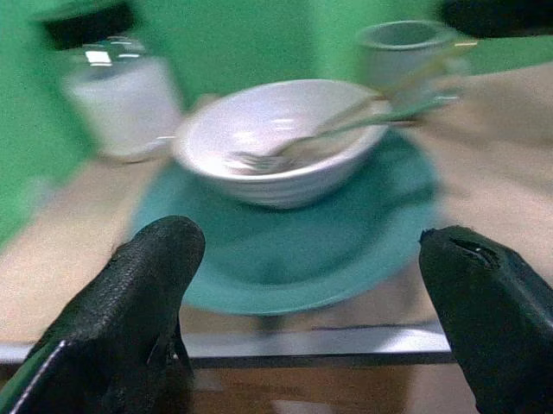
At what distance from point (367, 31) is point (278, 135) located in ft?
0.585

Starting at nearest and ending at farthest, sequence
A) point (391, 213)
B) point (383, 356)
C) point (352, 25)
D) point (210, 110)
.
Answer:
point (383, 356)
point (391, 213)
point (210, 110)
point (352, 25)

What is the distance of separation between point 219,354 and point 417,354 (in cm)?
11.3

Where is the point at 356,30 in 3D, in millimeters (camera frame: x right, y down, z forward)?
(85, -194, 387)

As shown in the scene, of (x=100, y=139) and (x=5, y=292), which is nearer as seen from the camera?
(x=5, y=292)

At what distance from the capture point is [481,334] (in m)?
0.072

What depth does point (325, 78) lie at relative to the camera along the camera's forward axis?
0.425m

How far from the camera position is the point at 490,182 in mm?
281

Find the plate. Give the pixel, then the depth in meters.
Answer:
(285, 260), 0.243 meters

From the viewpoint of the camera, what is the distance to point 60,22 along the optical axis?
30.3cm

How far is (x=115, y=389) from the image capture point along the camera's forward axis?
60 millimetres

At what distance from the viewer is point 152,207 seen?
276mm

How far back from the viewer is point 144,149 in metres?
0.390

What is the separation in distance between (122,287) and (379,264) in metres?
0.170

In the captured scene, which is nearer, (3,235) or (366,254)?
(366,254)

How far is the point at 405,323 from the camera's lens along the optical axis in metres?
0.203

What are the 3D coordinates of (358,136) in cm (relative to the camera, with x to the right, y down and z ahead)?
(5.7, -5.1, 25.7)

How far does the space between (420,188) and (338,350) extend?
4.76 inches
